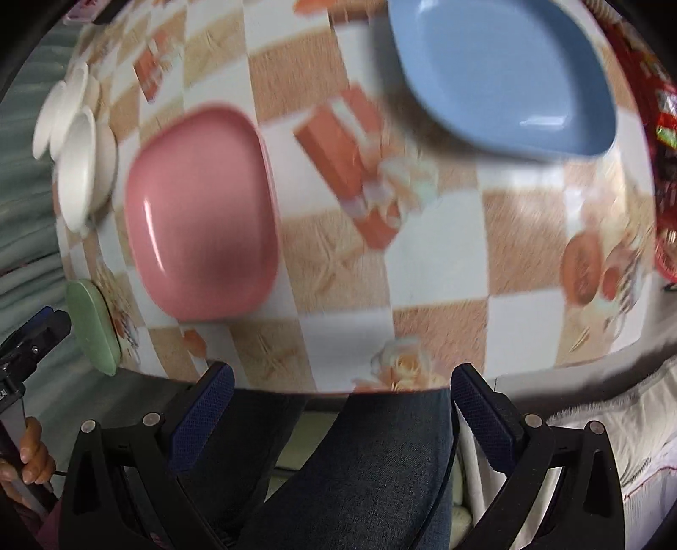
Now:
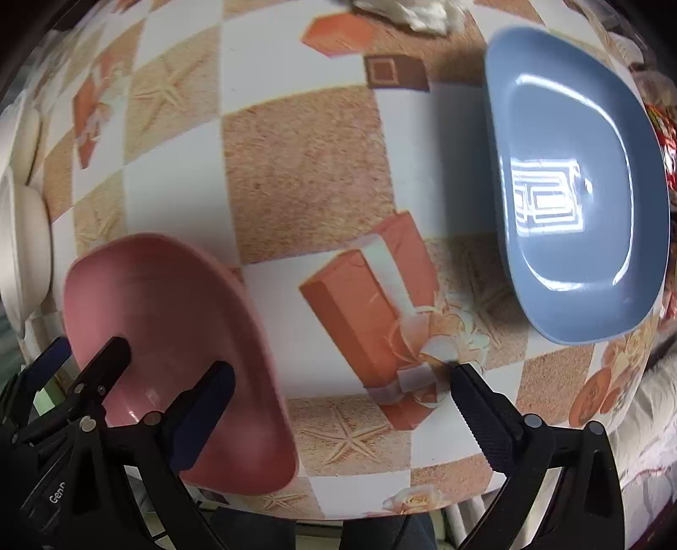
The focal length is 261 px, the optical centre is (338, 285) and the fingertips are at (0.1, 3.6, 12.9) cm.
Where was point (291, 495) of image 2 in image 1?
[284, 348]
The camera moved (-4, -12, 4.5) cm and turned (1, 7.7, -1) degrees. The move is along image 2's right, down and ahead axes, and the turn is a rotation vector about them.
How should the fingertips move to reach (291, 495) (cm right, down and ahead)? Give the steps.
In image 1: (284, 348)
Lens distortion: too large to triangulate
Estimated depth ≈ 17.8 cm
Right of the camera ≈ -4.3 cm
Down from the camera ≈ 19.2 cm
Offset = (right, down, depth) - fingertips = (-4.3, 19.2, 17.8) - (0.1, 3.6, 12.9) = (-4.4, 15.6, 4.9) cm
Between the fingers? no
